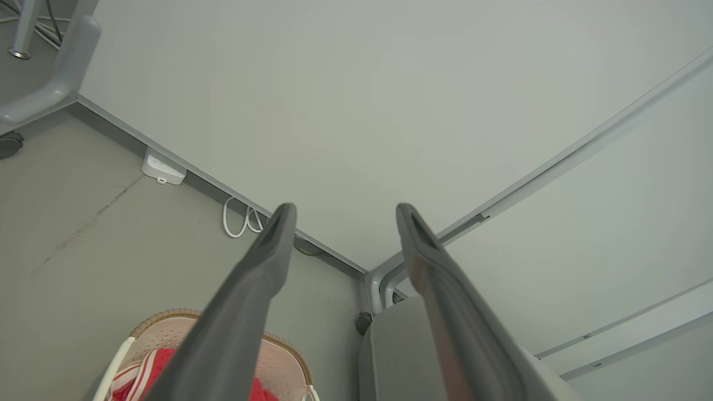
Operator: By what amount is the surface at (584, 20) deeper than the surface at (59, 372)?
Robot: 17.3 cm.
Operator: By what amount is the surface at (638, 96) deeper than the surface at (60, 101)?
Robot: 9.8 cm.
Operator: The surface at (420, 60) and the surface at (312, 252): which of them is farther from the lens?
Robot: The surface at (312, 252).
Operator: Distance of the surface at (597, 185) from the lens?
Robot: 77.9 cm.
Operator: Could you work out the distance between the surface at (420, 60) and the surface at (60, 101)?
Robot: 74.5 cm.
